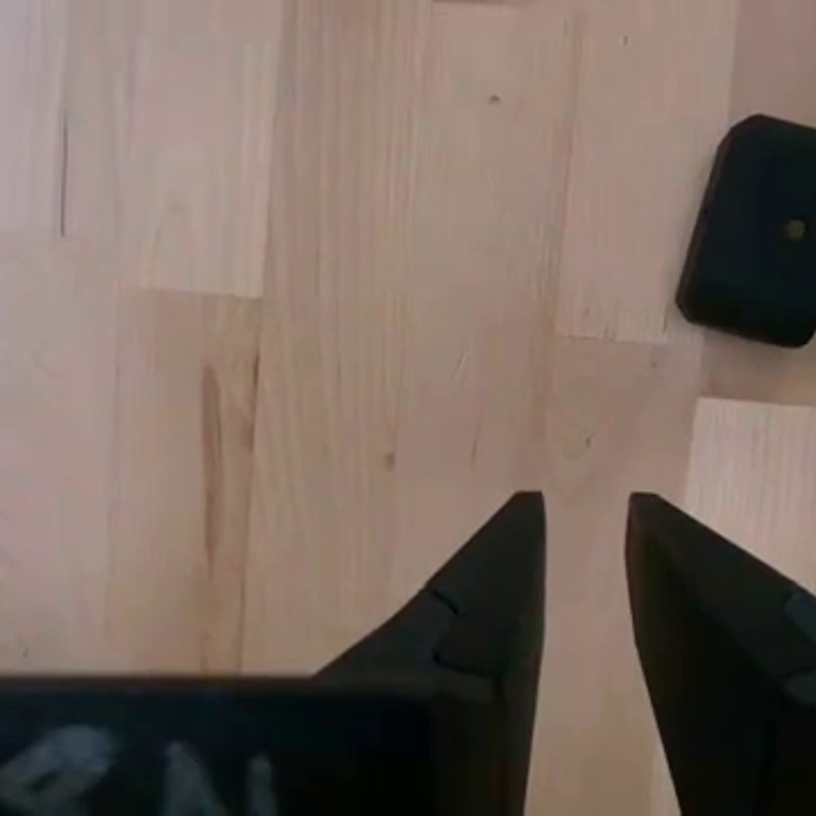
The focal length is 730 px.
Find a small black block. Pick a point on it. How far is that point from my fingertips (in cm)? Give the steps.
Where the fingertips would meet: at (590, 531), depth ≈ 10.9 cm
Small black block: at (774, 227), depth ≈ 20.7 cm
Forward = object depth - fingertip depth = 20.7 - 10.9 = 9.8 cm
Right of the fingertips ≈ 6.2 cm
Down from the fingertips ≈ -7.0 cm
Straight-line distance = √(forward² + right² + down²) = √(9.8² + 6.2² + (-7.0)²) = 13.5 cm
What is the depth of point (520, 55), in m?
0.227
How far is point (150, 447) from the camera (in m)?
0.241
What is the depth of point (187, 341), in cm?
23.7
